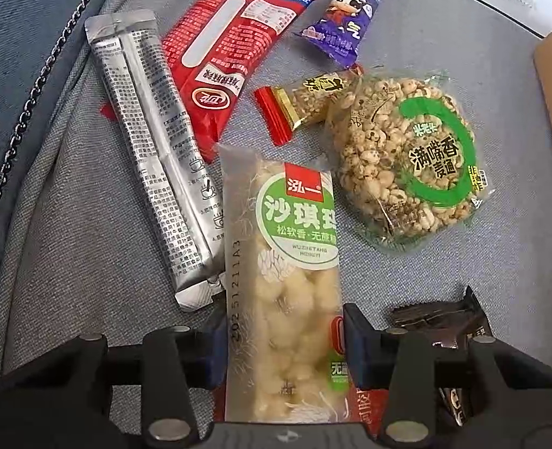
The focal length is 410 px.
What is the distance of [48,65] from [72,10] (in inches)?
1.26

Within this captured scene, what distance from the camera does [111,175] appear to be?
177 millimetres

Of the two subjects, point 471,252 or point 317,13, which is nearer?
point 471,252

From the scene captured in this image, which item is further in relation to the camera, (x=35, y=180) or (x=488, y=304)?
(x=488, y=304)

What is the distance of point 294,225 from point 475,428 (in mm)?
98

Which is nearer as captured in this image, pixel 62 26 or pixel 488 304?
pixel 62 26

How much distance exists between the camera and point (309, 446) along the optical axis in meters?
0.059

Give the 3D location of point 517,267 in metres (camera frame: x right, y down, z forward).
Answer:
(0.145, 0.026, 0.211)

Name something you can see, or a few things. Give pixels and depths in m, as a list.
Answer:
- sachima bar (289,287): 0.134 m
- purple candy wrapper (351,10): 0.212 m
- silver stick sachet (158,156): 0.174 m
- long red packet (232,42): 0.203 m
- small gold-and-red candy (302,102): 0.200 m
- round puffed-grain cake (411,162): 0.178 m

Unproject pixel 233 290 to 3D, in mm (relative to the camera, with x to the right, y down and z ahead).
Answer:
(-14, 22, 136)

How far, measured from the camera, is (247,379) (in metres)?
0.122

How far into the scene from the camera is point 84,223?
0.165 meters

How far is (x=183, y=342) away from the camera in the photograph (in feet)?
0.321

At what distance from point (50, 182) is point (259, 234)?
103 mm

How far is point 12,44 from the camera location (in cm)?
11.7

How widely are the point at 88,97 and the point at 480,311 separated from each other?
228mm

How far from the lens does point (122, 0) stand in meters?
0.206

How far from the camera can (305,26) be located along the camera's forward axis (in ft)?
0.744
